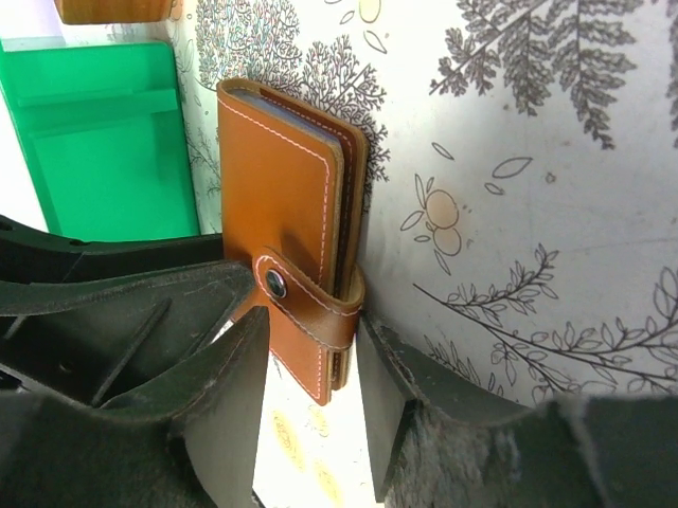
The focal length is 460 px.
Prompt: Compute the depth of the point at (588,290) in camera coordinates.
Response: Maybe 8.7cm.

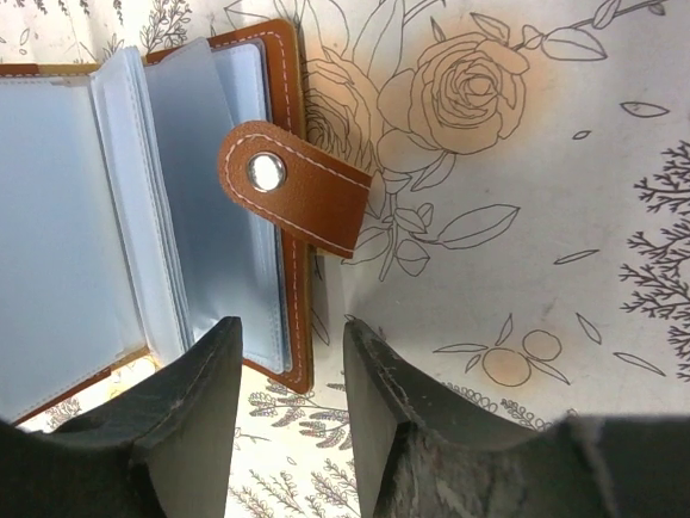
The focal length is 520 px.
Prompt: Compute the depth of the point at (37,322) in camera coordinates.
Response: Maybe 13.8cm.

